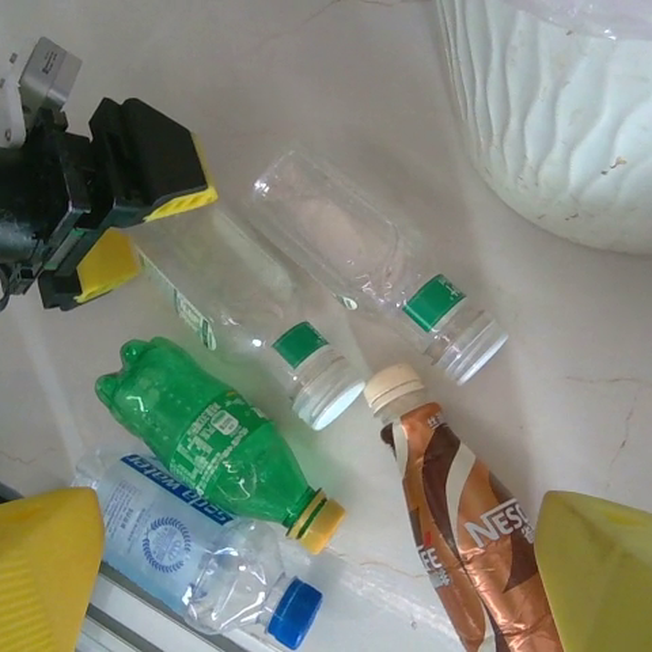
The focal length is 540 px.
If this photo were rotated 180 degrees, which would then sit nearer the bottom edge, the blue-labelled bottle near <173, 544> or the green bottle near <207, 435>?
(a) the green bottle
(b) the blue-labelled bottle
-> (a) the green bottle
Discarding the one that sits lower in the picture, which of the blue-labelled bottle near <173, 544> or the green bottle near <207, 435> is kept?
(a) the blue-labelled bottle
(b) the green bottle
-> (b) the green bottle
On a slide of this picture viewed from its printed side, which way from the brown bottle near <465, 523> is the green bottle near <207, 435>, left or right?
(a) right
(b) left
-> (b) left
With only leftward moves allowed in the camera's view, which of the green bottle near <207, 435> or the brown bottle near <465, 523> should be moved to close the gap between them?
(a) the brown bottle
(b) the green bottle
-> (a) the brown bottle
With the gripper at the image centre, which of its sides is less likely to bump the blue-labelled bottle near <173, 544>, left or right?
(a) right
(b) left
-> (a) right
